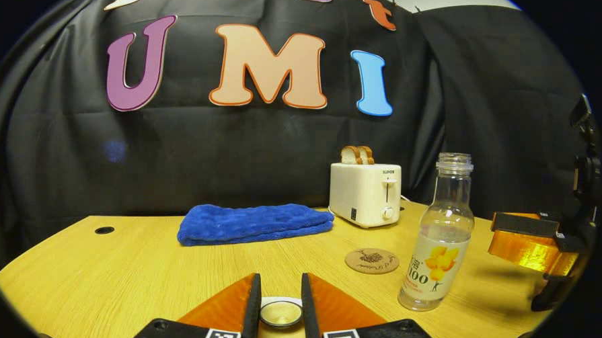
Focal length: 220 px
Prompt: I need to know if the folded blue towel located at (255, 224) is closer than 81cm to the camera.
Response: Yes.

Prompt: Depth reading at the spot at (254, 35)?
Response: From the viewpoint of this photo, the spot at (254, 35) is 53.3cm away.

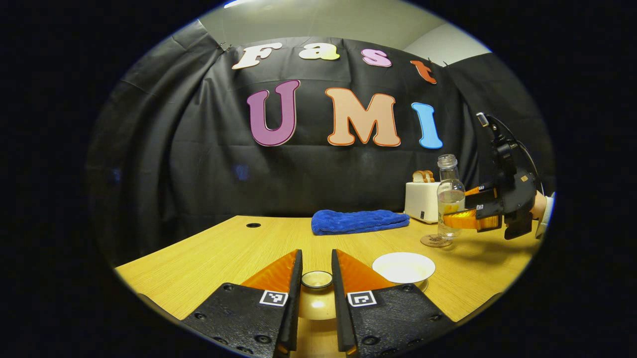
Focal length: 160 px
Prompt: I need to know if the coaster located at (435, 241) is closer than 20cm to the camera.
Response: No.

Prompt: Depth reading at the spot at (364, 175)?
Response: From the viewpoint of this photo, the spot at (364, 175) is 65.5cm away.

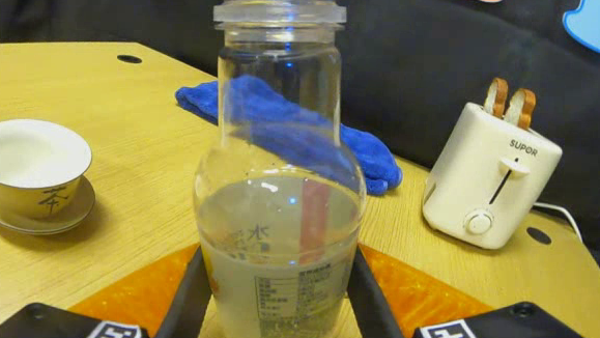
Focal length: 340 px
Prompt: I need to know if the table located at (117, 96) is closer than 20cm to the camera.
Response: No.

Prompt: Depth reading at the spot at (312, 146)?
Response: From the viewpoint of this photo, the spot at (312, 146) is 9.3cm away.

